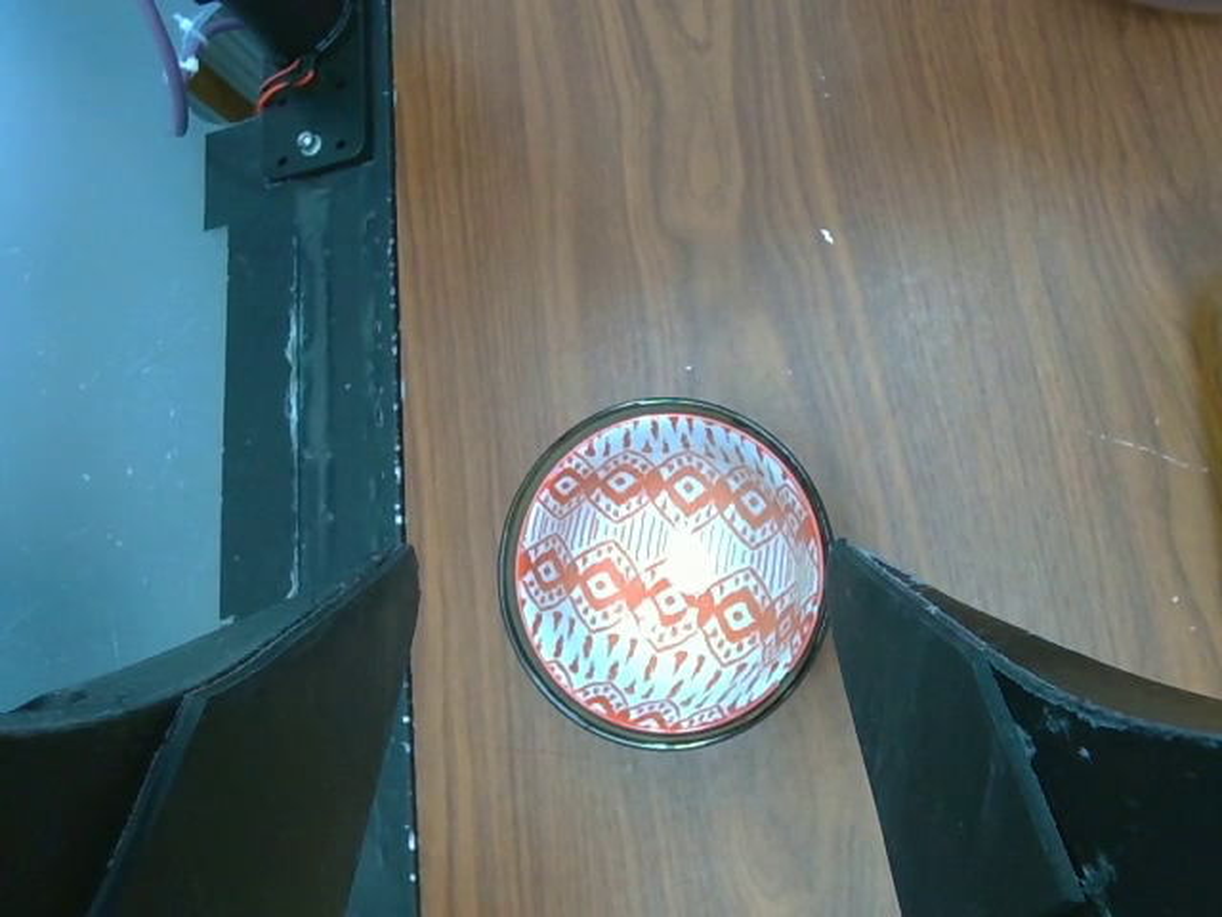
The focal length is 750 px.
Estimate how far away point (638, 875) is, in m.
0.327
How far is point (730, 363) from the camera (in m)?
0.353
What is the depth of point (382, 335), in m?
0.408
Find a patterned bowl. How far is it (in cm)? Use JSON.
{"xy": [669, 535], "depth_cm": 32.7}
